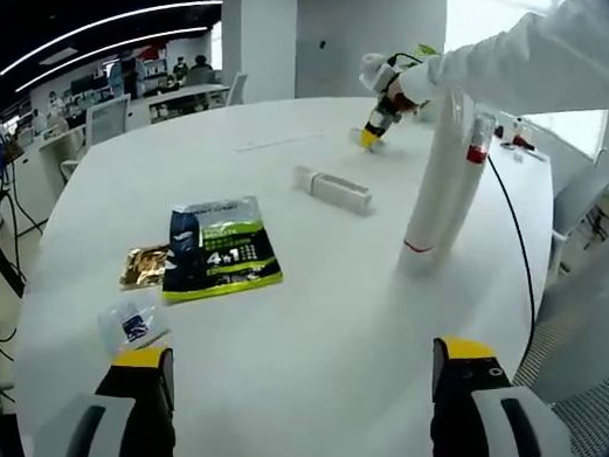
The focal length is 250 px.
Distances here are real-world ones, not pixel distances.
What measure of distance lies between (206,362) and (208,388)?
0.071 feet

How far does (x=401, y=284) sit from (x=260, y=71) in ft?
9.981

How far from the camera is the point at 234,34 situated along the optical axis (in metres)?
2.195

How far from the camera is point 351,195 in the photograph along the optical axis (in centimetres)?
31.7

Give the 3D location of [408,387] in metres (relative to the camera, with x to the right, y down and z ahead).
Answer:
(0.078, 0.118, 0.146)

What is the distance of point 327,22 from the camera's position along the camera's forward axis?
8.394 feet

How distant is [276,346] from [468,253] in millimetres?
253

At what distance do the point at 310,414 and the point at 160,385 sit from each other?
112 millimetres

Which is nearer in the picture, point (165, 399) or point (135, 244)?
point (165, 399)

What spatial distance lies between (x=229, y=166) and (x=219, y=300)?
0.296 meters

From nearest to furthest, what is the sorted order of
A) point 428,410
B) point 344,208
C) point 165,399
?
point 165,399, point 428,410, point 344,208

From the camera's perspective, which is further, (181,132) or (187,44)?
(187,44)

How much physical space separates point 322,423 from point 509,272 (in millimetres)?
282

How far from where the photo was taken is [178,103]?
228.5cm

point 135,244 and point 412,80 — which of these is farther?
point 412,80

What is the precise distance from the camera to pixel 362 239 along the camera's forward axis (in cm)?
28.1

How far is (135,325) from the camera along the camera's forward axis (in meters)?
0.173

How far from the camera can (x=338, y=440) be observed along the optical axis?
118mm

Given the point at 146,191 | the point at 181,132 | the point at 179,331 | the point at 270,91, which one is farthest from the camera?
the point at 270,91

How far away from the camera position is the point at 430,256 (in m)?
0.224

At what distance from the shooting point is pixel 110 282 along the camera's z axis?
20.8 cm

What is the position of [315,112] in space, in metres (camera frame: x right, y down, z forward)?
(0.040, -0.425, 0.844)

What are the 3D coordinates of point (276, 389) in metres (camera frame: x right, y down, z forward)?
(-0.019, 0.113, 0.147)
